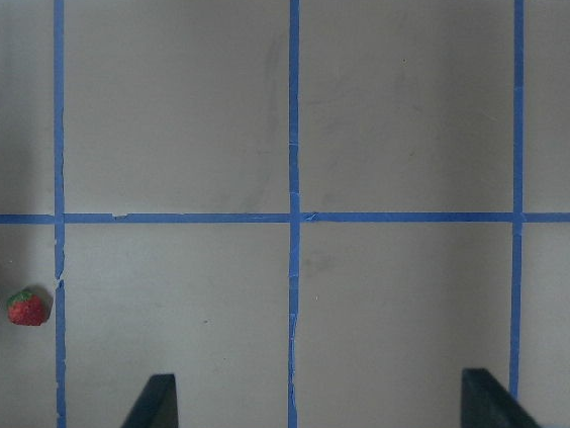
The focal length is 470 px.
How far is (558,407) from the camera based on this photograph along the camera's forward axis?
1.675 ft

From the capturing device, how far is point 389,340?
0.50 m

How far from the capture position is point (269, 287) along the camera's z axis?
496 millimetres

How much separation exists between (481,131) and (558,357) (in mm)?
259

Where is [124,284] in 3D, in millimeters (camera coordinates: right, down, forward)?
(-168, 74, 490)

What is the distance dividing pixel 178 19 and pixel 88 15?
0.09 metres

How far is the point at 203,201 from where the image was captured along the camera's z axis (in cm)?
49.0

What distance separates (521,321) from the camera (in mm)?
507

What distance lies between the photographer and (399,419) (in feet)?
1.66

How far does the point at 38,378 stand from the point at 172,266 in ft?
0.60

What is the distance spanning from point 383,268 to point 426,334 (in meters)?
0.09

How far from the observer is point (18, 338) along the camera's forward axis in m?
0.49

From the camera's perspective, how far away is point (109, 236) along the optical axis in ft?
1.60

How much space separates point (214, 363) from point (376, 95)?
1.083ft

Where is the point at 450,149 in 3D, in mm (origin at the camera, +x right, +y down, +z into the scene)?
(175, -69, 498)

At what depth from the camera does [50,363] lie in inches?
19.25

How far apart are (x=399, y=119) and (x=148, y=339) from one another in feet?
1.15

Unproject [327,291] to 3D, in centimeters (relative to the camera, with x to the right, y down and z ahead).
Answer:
(4.6, 8.3, 49.8)
